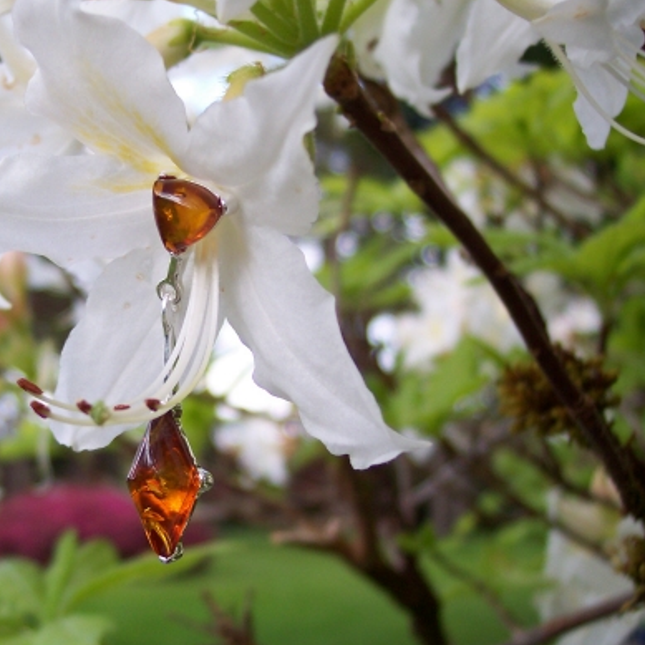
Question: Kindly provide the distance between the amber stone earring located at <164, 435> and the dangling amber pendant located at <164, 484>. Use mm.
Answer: about 7mm

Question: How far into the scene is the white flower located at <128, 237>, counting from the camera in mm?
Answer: about 181mm

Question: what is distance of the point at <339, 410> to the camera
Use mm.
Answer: about 161mm

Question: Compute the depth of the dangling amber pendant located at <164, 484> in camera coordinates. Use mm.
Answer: about 169mm

